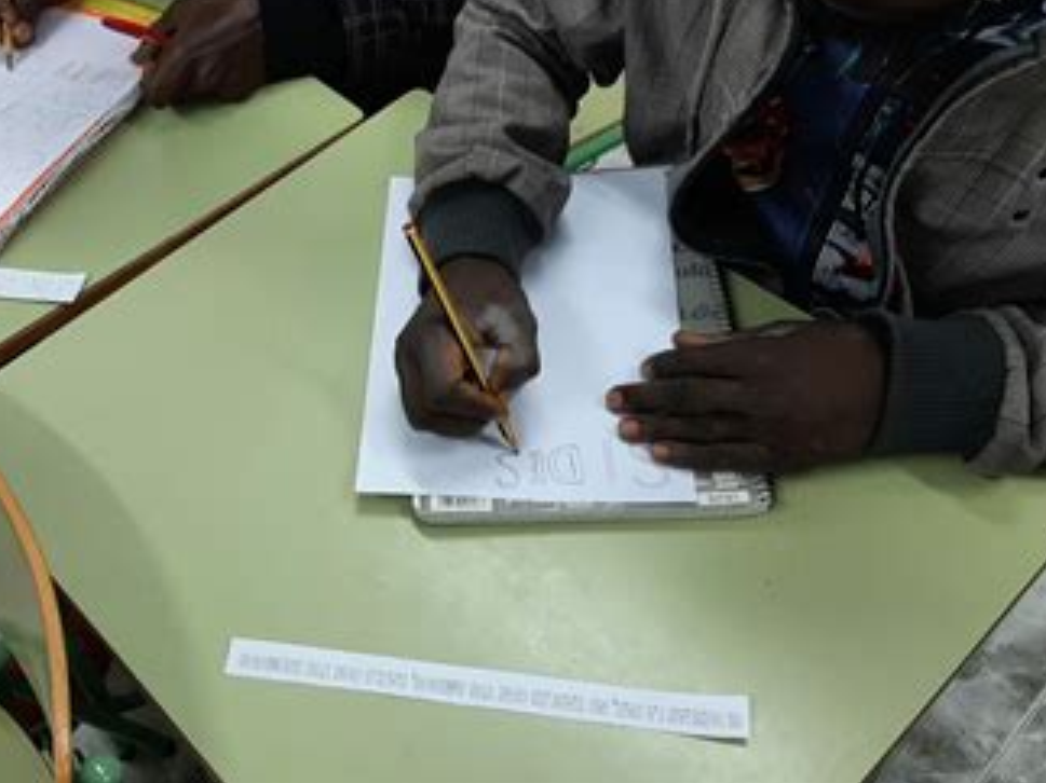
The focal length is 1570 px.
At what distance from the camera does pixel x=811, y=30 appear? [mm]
about 1018 mm
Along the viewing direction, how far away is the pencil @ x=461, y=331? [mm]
about 1038 mm
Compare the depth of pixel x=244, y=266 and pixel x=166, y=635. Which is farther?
pixel x=244, y=266
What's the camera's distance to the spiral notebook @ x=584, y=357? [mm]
about 1068 mm
